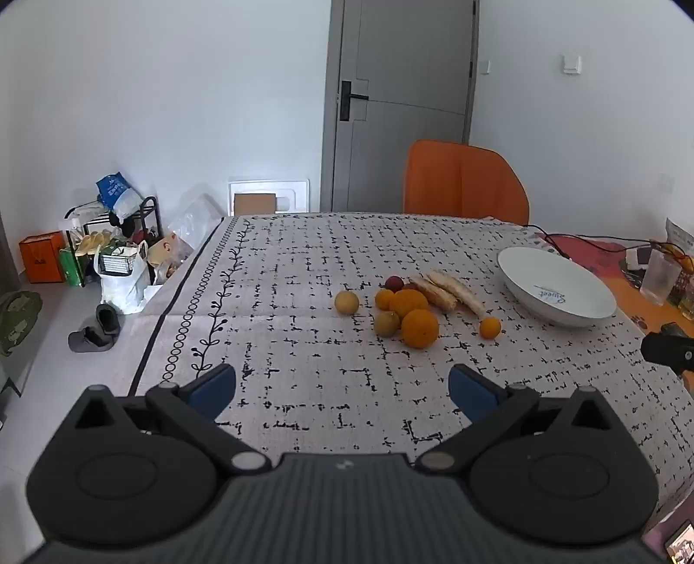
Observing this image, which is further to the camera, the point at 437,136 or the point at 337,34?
the point at 437,136

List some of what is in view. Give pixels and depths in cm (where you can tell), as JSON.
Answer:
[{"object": "pale round fruit", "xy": [346, 302], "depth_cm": 35.7}, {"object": "dark red fruit", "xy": [394, 283]}, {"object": "small orange", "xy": [490, 328], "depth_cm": 33.1}]

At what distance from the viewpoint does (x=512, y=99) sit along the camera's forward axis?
125.7 cm

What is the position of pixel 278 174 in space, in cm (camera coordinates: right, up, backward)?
(-37.8, 66.4, -175.1)

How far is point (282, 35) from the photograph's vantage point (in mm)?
1321

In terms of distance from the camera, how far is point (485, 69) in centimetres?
142.2

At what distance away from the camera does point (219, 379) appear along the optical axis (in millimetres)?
113

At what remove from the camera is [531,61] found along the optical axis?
1.036 m

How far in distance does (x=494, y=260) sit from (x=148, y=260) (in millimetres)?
1679

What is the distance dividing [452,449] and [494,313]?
36.1 centimetres

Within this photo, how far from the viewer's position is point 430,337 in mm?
311

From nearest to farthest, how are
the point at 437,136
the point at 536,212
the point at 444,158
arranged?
the point at 444,158, the point at 536,212, the point at 437,136

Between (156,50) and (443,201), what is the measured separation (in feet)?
5.799

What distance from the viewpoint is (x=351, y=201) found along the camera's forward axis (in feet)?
6.174

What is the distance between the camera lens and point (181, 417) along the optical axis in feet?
0.229

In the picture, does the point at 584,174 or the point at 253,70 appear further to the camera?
the point at 253,70

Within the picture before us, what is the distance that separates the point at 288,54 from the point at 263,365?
1.755m

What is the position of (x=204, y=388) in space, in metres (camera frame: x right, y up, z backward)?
(-0.049, -0.035, -0.103)
